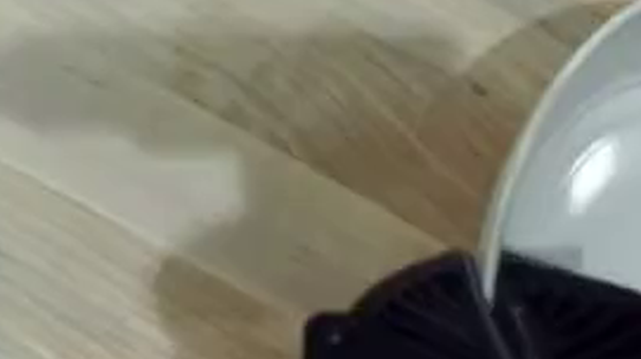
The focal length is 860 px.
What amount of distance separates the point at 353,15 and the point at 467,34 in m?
0.037

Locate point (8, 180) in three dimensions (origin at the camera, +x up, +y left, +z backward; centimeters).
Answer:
(0.0, 9.8, -26.6)

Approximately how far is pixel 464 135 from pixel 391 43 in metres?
0.038

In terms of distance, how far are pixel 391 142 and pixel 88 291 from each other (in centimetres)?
10.7

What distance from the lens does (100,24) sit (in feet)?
0.888

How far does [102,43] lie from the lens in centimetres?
27.1

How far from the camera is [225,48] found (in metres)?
0.274

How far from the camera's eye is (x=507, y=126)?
0.283 meters

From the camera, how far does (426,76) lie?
281 mm

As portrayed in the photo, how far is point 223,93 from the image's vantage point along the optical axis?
10.79 inches

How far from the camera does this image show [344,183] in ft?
0.909

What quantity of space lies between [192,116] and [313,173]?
0.042m

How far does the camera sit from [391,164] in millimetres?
279

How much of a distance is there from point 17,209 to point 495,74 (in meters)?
0.158

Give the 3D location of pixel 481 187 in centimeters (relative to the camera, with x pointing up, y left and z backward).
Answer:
(-0.3, -5.2, -28.2)

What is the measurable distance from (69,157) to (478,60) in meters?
0.134

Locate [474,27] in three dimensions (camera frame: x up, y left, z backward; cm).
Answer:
(4.9, -4.9, -28.3)

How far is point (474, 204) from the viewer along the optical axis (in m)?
0.281
